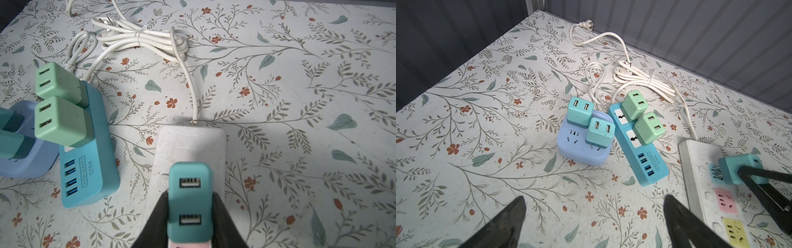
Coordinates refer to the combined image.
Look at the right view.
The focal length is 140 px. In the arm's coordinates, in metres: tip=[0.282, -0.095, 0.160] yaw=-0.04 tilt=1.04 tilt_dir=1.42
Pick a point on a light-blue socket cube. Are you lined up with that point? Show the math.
Light-blue socket cube: at (582, 148)
Going straight down, the gripper lands at: (575, 212)
Offset right in the image ≈ 0.004 m
Offset up in the image ≈ 0.087 m
Image right, in the arm's axes = (cos(yaw), sin(yaw)) = (cos(-0.04), sin(-0.04)) = (0.999, -0.040)
Image up, in the arm's axes = (-sin(yaw), cos(yaw)) = (0.040, 0.999)
Move = offset right · image right + offset up · image up = 0.004 · (0.999, -0.040) + 0.087 · (0.040, 0.999) = (0.007, 0.087) m
Target = tip + move = (0.282, -0.095) + (0.007, 0.087) = (0.289, -0.008) m
Distance to move = √(0.007² + 0.087²) = 0.087 m
Lined up (within 0.02 m)? 0.087 ≥ 0.02, so no
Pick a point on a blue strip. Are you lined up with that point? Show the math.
Blue strip: at (643, 158)
Going straight down, the gripper lands at: (575, 212)
Offset right in the image ≈ 0.114 m
Offset up in the image ≈ 0.078 m
Image right, in the arm's axes = (cos(yaw), sin(yaw)) = (cos(-0.04), sin(-0.04)) = (0.999, -0.040)
Image up, in the arm's axes = (-sin(yaw), cos(yaw)) = (0.040, 0.999)
Move = offset right · image right + offset up · image up = 0.114 · (0.999, -0.040) + 0.078 · (0.040, 0.999) = (0.117, 0.073) m
Target = tip + move = (0.282, -0.095) + (0.117, 0.073) = (0.399, -0.022) m
Distance to move = √(0.117² + 0.073²) = 0.138 m
Lined up (within 0.02 m)? 0.138 ≥ 0.02, so no
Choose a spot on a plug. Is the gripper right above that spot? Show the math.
Plug: at (730, 165)
Going straight down, the gripper lands at: (575, 212)
Offset right in the image ≈ 0.248 m
Offset up in the image ≈ 0.061 m
Image right, in the arm's axes = (cos(yaw), sin(yaw)) = (cos(-0.04), sin(-0.04)) = (0.999, -0.040)
Image up, in the arm's axes = (-sin(yaw), cos(yaw)) = (0.040, 0.999)
Move = offset right · image right + offset up · image up = 0.248 · (0.999, -0.040) + 0.061 · (0.040, 0.999) = (0.250, 0.051) m
Target = tip + move = (0.282, -0.095) + (0.250, 0.051) = (0.532, -0.044) m
Distance to move = √(0.250² + 0.051²) = 0.255 m
Lined up (within 0.02 m)? 0.255 ≥ 0.02, so no
